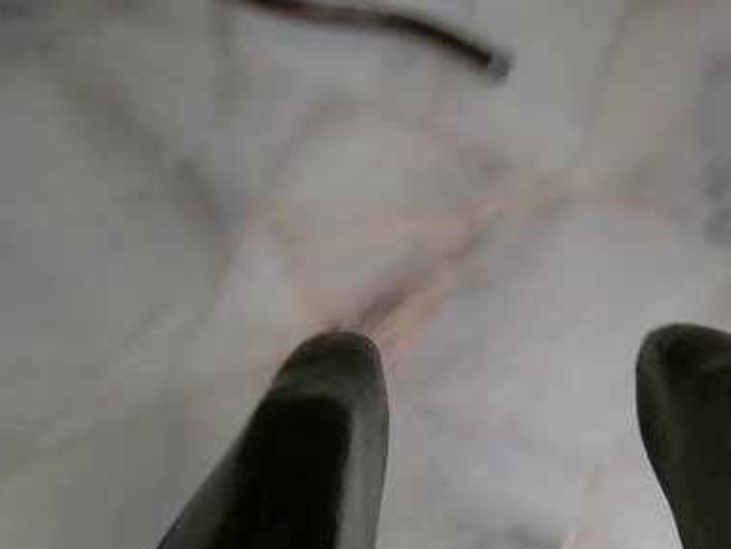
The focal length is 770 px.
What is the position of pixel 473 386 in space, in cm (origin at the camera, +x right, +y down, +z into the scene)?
(9.5, 9.8, 66.0)

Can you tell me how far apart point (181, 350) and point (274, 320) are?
0.297 feet

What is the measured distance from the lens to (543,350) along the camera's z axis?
0.662 meters

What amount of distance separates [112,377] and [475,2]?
51.7 cm

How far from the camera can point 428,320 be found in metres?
0.682

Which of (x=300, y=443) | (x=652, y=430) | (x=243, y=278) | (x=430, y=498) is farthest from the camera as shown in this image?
(x=243, y=278)

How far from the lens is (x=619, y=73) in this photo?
2.510ft

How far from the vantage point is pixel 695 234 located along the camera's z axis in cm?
69.0

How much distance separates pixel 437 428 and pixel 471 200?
215 millimetres

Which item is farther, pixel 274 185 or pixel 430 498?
pixel 274 185

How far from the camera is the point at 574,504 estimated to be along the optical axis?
62.2 cm

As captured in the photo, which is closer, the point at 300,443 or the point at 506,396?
the point at 300,443

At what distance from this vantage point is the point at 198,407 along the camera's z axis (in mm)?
688

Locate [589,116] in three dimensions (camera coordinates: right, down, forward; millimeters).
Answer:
(221, -155, 749)

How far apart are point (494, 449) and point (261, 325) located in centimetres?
23.6

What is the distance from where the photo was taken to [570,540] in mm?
615

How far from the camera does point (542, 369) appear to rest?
657 millimetres

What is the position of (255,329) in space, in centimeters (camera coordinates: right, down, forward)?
(-9.9, 5.1, 70.3)

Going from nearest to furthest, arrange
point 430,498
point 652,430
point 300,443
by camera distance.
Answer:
point 300,443
point 652,430
point 430,498

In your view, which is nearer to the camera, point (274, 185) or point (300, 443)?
point (300, 443)

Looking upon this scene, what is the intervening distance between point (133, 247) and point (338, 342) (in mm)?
718

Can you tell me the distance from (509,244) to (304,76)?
275 mm

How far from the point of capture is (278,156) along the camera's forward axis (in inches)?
30.21
